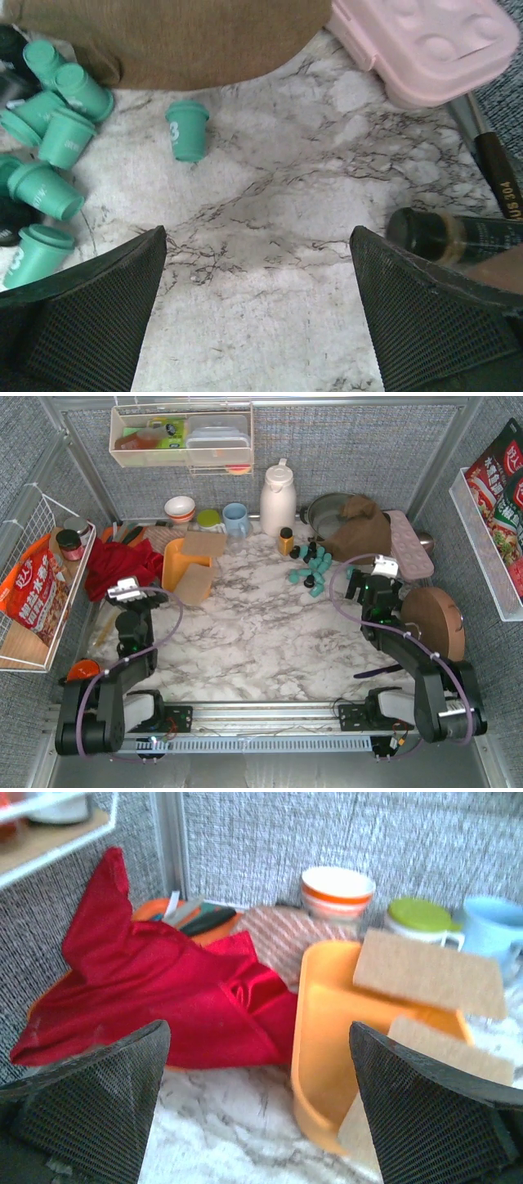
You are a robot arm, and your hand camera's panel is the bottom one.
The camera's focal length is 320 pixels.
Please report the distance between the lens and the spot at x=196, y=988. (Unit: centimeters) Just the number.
34.6
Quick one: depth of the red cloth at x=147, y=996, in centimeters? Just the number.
35.9
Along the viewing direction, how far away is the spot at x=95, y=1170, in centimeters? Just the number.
8.8
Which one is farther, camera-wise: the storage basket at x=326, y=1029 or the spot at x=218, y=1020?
storage basket at x=326, y=1029
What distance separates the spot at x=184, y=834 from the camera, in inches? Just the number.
21.7
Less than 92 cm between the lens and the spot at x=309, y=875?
yep
